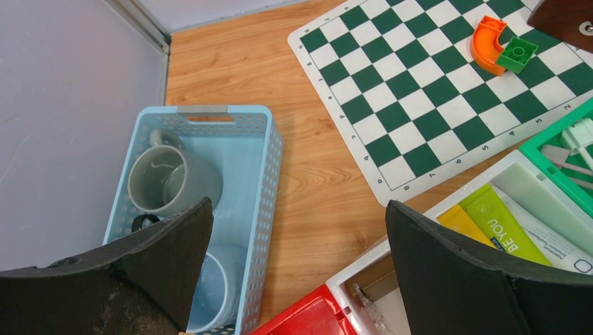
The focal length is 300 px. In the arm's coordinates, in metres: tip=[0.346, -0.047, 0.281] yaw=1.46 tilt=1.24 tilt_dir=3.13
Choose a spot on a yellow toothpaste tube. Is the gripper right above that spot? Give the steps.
Yellow toothpaste tube: at (454, 219)
Spot straight below the gripper: (352, 248)
Offset right in the image ≈ 0.122 m
Offset up in the image ≈ 0.030 m
Image right, in the arm's axes = (cos(yaw), sin(yaw)) = (cos(1.46), sin(1.46)) = (0.111, 0.994)
Image up, in the arm's axes = (-sin(yaw), cos(yaw)) = (-0.994, 0.111)
Move = offset right × image right + offset up × image up = 0.122 × (0.111, 0.994) + 0.030 × (-0.994, 0.111) = (-0.016, 0.125) m
Target = tip + move = (0.346, -0.047) + (-0.016, 0.125) = (0.330, 0.078) m
Distance to move = √((-0.016)² + 0.125²) = 0.126 m
Lined up (within 0.02 m)? 0.126 ≥ 0.02, so no
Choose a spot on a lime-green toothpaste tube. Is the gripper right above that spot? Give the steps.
Lime-green toothpaste tube: at (482, 205)
Spot straight below the gripper: (352, 248)
Offset right in the image ≈ 0.154 m
Offset up in the image ≈ 0.043 m
Image right, in the arm's axes = (cos(yaw), sin(yaw)) = (cos(1.46), sin(1.46)) = (0.111, 0.994)
Image up, in the arm's axes = (-sin(yaw), cos(yaw)) = (-0.994, 0.111)
Move = offset right × image right + offset up × image up = 0.154 × (0.111, 0.994) + 0.043 × (-0.994, 0.111) = (-0.026, 0.158) m
Target = tip + move = (0.346, -0.047) + (-0.026, 0.158) = (0.320, 0.111) m
Distance to move = √((-0.026)² + 0.158²) = 0.160 m
Lined up (within 0.02 m)? 0.160 ≥ 0.02, so no
